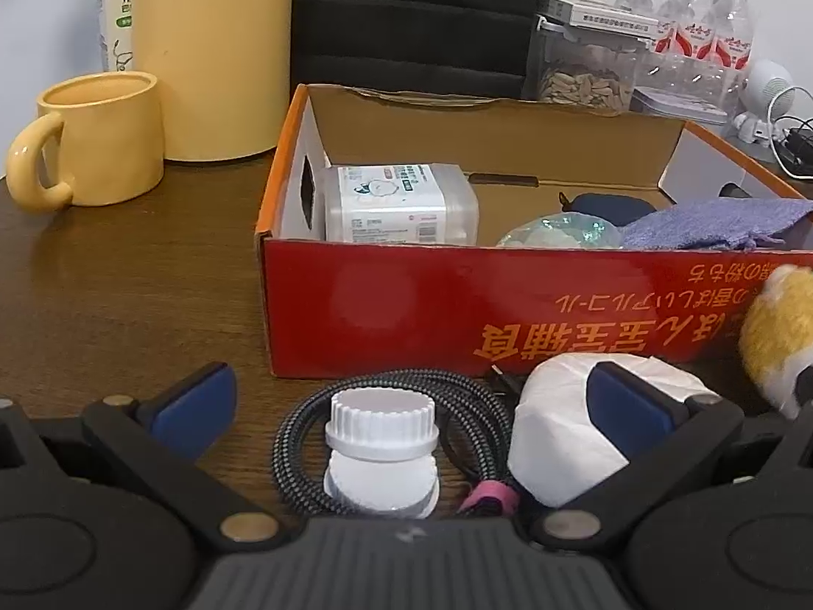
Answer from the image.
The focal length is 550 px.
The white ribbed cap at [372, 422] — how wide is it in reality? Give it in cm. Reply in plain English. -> The white ribbed cap at [372, 422] has a width of 3.7 cm.
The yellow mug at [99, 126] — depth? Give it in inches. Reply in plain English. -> The yellow mug at [99, 126] sits 12.4 in from the camera.
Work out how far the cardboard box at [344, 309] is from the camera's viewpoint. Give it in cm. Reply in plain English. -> Along the camera's viewing axis, the cardboard box at [344, 309] is 20.6 cm out.
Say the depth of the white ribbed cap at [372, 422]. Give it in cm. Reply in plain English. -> The camera sees the white ribbed cap at [372, 422] at a depth of 17.6 cm.
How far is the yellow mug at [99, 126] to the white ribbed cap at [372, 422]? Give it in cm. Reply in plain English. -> Straight-line distance, the yellow mug at [99, 126] to the white ribbed cap at [372, 422]: 27.1 cm.
